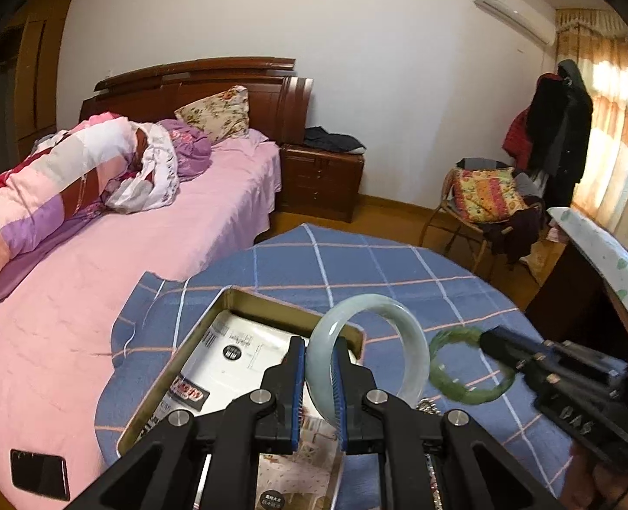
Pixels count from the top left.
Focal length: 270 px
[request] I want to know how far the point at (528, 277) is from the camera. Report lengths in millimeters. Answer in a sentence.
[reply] The z-distance from the camera to the point at (528, 277) is 1722 millimeters.
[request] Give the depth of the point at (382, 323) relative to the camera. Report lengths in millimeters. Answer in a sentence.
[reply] From the viewpoint of this photo, the point at (382, 323) is 313 millimeters away.
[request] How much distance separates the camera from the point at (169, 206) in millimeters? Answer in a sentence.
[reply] Looking through the camera, the point at (169, 206) is about 787 millimeters away.
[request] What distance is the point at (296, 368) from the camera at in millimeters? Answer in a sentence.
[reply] By my estimate, the point at (296, 368) is 93 millimeters from the camera.
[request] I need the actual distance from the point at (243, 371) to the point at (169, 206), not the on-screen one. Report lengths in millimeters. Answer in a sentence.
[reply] In the real scene, the point at (243, 371) and the point at (169, 206) are separated by 747 millimeters, point to point.
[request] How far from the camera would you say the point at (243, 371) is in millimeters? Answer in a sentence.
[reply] The estimated depth of the point at (243, 371) from the camera is 229 millimeters.
